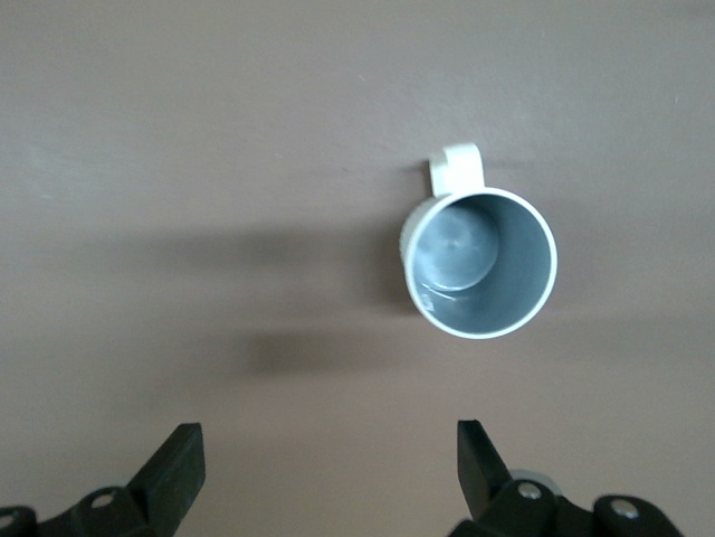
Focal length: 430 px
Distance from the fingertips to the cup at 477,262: eighteen centimetres.
